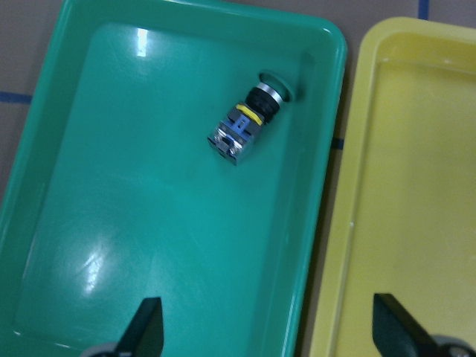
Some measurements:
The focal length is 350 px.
**From the wrist camera, does the yellow tray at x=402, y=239 show up left or right of the gripper?**
The answer is right.

**How much distance separates the camera from the yellow tray? No need to be exact.**
I'd say 29 centimetres.

